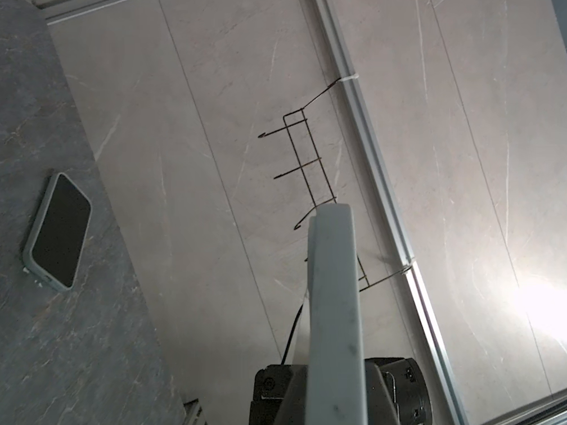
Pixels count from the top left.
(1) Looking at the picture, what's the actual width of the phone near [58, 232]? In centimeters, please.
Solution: Best guess: 7.3 cm.
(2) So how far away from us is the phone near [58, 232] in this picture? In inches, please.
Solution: Approximately 19.2 in.
